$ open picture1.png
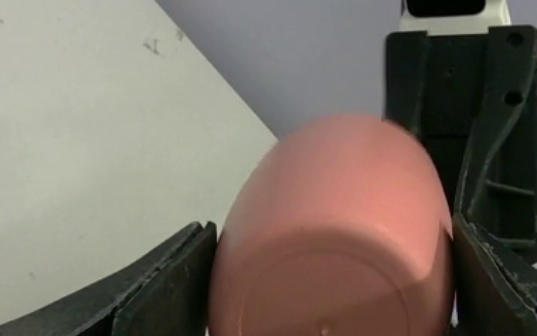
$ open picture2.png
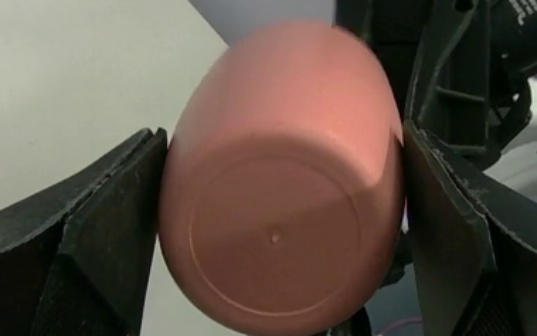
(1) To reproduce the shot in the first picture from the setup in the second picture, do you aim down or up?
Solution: Up
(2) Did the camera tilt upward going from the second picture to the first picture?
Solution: Yes
